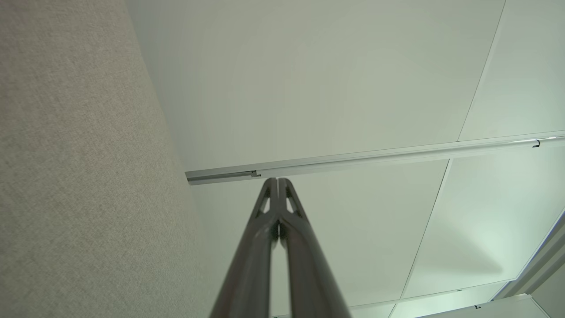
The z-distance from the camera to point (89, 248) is 6.8 inches.
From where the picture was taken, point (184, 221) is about 14.6 inches away.
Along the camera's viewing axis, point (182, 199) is 14.6 inches out.
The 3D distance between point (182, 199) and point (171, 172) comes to 2.1 inches.
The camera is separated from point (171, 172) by 13.7 inches.
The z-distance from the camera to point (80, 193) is 6.6 inches.
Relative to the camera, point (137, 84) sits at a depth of 10.7 inches.
